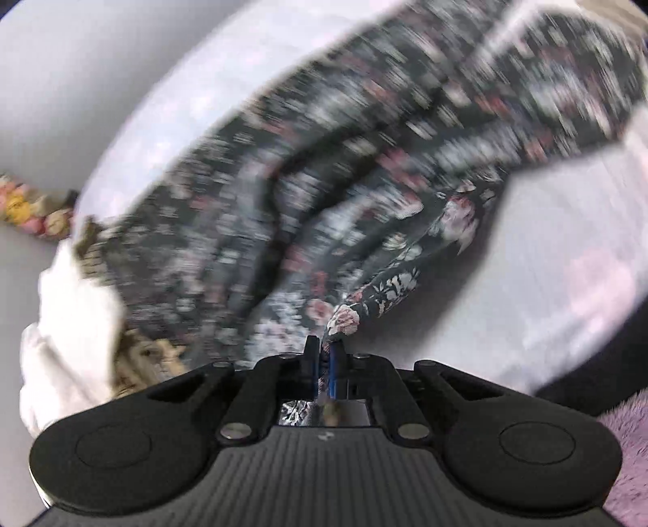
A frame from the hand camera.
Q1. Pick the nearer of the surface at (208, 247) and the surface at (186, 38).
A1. surface at (208, 247)

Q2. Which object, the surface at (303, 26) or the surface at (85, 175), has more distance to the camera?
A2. surface at (85, 175)

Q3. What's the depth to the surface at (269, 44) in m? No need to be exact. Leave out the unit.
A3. 0.49

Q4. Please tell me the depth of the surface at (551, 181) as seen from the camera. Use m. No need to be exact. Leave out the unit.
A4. 0.19

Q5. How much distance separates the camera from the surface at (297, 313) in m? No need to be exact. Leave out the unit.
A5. 0.25

